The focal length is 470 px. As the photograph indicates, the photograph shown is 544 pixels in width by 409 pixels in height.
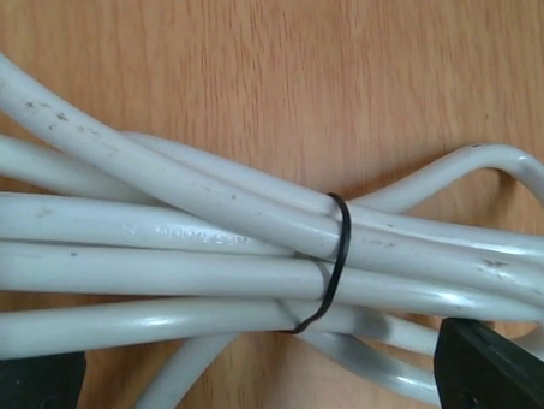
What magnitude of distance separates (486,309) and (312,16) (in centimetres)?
8.5

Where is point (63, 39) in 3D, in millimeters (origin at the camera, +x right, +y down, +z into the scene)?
(-49, -39, 106)

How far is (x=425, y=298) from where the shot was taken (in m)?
0.085

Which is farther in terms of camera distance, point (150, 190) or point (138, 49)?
point (138, 49)

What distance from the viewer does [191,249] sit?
0.252ft

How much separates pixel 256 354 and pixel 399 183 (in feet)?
0.183

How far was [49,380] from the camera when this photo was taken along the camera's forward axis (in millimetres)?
82

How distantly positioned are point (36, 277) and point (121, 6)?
0.072m

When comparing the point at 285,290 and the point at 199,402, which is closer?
the point at 285,290

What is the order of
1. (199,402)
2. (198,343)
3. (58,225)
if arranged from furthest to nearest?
(199,402), (198,343), (58,225)

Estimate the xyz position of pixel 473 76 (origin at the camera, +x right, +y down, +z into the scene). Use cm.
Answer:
(6.2, -3.9, 14.3)

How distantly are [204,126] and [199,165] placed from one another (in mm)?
37

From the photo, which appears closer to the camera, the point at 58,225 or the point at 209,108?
the point at 58,225

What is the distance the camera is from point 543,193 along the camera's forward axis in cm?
13.9

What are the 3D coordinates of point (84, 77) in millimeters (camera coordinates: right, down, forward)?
(-44, -30, 107)

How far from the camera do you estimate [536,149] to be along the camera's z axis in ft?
0.492

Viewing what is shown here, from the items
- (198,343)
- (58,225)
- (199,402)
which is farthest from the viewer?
(199,402)

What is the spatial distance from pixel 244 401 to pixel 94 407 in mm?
35

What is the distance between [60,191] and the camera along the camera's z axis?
0.264ft

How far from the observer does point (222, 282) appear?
0.251 ft

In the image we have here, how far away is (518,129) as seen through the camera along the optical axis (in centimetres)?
14.8

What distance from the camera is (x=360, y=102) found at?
0.130 metres
